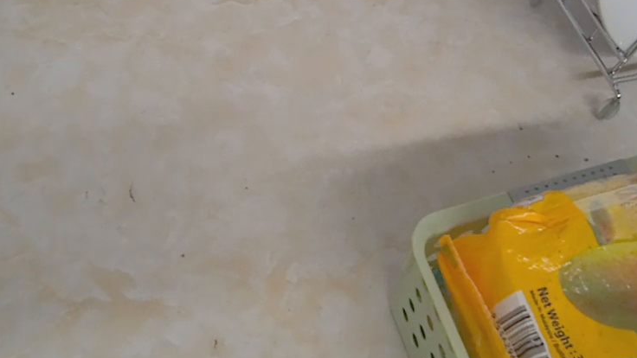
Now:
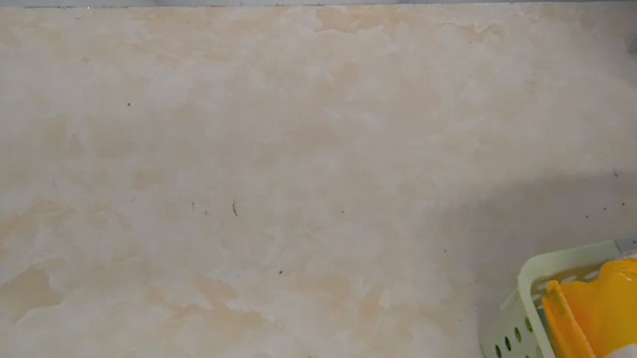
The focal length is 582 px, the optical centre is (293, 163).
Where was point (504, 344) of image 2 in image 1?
[408, 306]
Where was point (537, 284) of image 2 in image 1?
[432, 242]
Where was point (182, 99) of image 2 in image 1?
[72, 84]
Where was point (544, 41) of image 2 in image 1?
[448, 0]
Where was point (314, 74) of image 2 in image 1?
[214, 49]
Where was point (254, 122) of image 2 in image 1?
[150, 102]
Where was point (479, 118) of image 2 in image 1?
[383, 81]
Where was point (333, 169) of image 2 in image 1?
[235, 144]
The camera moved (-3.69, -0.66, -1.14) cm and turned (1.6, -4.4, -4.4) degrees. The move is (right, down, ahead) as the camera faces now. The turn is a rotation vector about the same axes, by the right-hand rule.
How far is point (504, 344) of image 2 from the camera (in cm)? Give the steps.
In image 1: (408, 306)
Lens distortion: small, but non-square pixels can throw off triangulation
Estimated depth ~ 33.2 cm
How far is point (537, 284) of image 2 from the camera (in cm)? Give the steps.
In image 1: (432, 242)
Lens distortion: small, but non-square pixels can throw off triangulation
Estimated depth ~ 30.2 cm
